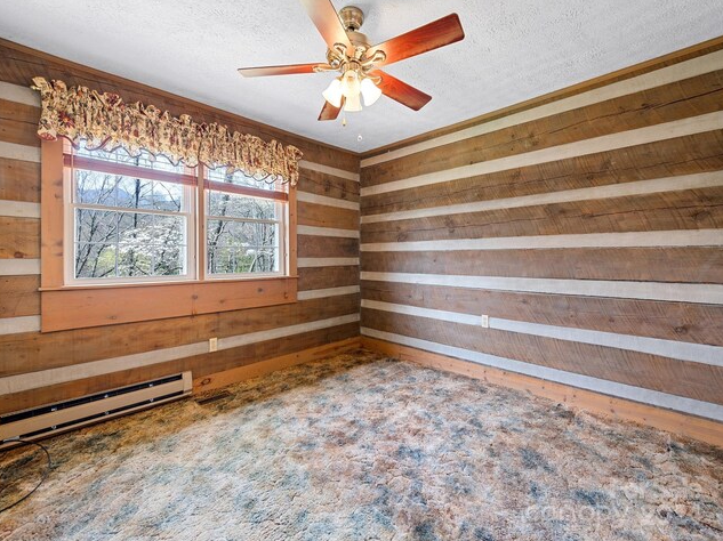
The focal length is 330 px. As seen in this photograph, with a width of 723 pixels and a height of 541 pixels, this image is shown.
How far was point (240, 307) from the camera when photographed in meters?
3.23

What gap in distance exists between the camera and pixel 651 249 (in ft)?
7.66

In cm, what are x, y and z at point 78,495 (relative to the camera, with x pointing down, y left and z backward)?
(116, 145, -172)

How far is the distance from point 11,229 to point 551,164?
12.9 feet

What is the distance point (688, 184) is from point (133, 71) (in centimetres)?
392

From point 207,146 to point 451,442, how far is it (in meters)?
3.03

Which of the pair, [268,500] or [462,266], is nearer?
[268,500]

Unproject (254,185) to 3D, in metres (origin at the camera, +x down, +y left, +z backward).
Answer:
(-0.85, 1.08, -3.35)

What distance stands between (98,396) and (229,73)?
2.55 m

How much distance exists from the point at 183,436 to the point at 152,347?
2.74 feet

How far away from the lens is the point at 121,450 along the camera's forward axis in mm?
2110

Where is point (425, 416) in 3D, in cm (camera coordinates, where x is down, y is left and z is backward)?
(111, -49, -255)

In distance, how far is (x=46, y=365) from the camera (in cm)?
228

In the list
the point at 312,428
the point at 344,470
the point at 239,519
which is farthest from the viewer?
the point at 312,428

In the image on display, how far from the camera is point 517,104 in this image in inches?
116

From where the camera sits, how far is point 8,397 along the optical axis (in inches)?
85.2

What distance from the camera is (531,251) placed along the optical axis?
114 inches

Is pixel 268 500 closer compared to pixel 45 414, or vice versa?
pixel 268 500

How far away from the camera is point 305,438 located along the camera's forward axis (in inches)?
88.1

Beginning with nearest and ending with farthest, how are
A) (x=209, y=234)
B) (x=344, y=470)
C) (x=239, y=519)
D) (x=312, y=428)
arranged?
(x=239, y=519) → (x=344, y=470) → (x=312, y=428) → (x=209, y=234)

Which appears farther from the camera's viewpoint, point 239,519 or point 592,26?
point 592,26

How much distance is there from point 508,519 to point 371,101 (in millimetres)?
2226

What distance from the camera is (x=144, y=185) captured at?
2.71 meters
